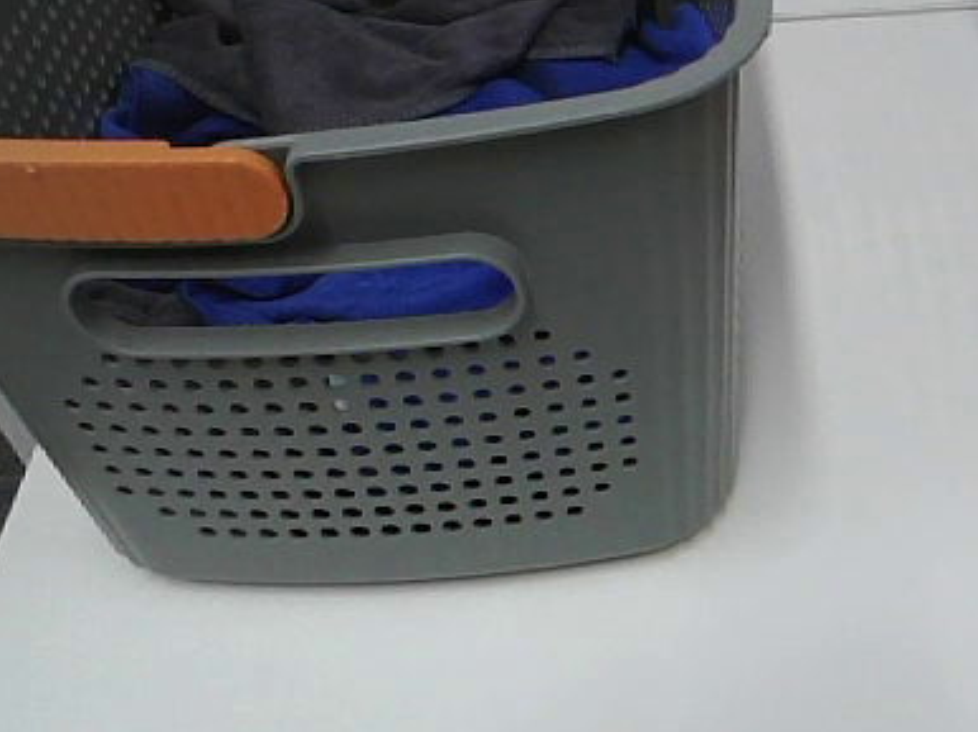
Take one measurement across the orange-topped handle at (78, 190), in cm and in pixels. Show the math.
Physical span ≈ 2.5 cm
Edges: (77, 245), (80, 141)
Apparent span = sqrt((80 - 77)^2 + (245 - 141)^2) = 104 px
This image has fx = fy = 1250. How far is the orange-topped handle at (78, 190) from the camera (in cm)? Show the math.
Distance from the camera = focal length * physical span / apparent span = 1250 * 2.5 / 104 = 30.0 cm
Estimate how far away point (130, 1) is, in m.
0.524
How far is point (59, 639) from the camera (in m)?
0.440
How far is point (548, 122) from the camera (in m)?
0.291
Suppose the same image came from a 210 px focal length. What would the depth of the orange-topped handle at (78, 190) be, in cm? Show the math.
Distance from the camera = focal length * physical span / apparent span = 210 * 2.5 / 104 = 5.0 cm
